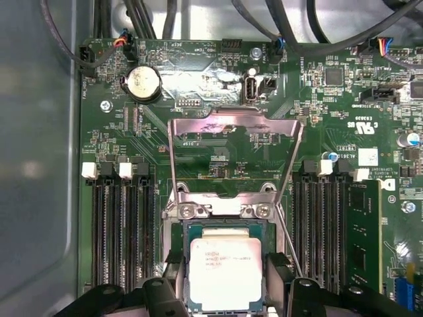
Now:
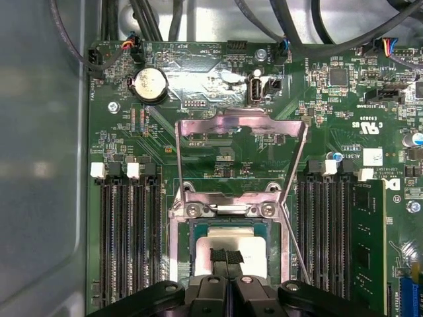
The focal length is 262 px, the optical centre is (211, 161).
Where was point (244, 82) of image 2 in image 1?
[239, 81]
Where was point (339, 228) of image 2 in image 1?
[334, 228]
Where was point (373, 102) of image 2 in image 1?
[368, 101]
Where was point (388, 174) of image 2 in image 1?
[383, 174]
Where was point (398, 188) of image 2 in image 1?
[393, 188]
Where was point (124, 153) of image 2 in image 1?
[117, 153]
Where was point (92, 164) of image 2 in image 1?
[84, 164]
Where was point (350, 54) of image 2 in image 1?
[345, 53]
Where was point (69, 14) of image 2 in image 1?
[59, 10]
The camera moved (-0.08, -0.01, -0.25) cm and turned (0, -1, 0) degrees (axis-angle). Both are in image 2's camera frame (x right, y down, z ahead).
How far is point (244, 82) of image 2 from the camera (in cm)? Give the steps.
Match in image 1: (239, 81)
Lens distortion: small
With the camera's turn undone = (239, 81) rotated by (0, 1, 0) degrees = (244, 81)
Shift in y = 81 - 82 = -1 px, too small to triangulate
Depth: about 17.2 cm
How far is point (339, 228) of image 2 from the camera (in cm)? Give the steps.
Match in image 1: (334, 228)
Lens distortion: small
With the camera's turn undone = (334, 228) rotated by (0, 1, 0) degrees = (340, 229)
Shift in x = 340 - 339 = 1 px, too small to triangulate
Depth: about 16.7 cm
